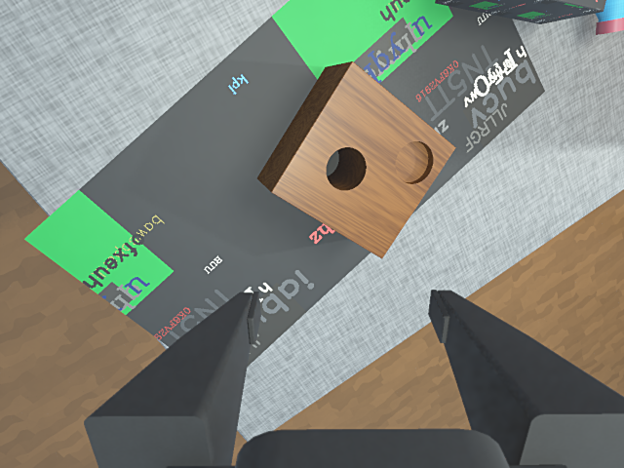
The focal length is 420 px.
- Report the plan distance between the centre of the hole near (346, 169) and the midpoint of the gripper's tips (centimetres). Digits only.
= 8.9
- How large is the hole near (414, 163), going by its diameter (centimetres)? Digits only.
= 4.1
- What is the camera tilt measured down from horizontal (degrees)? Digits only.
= 65
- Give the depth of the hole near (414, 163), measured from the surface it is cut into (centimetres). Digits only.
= 0.9
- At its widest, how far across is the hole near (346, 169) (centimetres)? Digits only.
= 4.0
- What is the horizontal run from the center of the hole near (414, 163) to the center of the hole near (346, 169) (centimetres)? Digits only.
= 7.0
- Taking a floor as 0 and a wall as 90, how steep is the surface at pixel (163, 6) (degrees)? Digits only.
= 0
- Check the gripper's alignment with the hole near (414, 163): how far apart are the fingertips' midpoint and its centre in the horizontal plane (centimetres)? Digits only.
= 15.9
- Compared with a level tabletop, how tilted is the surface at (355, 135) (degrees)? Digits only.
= 0
